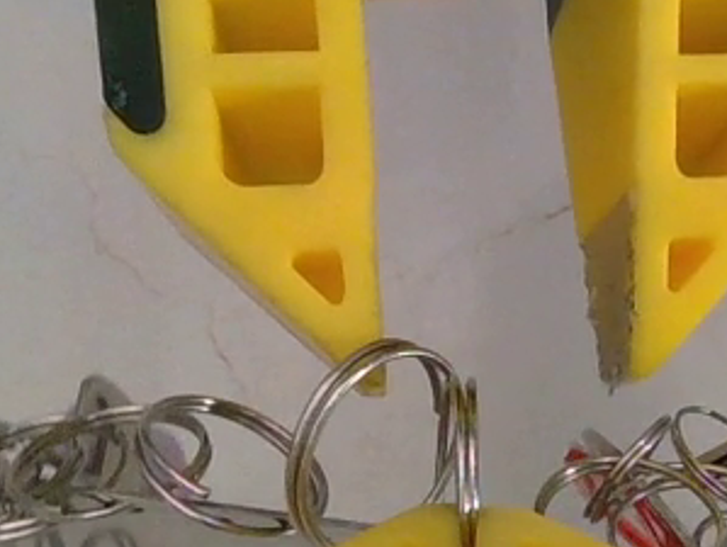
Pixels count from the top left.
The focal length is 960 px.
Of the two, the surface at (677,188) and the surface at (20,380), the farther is the surface at (20,380).
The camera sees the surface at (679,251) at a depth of 10.1cm.
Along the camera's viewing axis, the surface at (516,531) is 8.6cm out.
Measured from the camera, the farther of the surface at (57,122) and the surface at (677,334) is the surface at (57,122).
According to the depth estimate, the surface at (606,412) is 25.7cm from the camera.
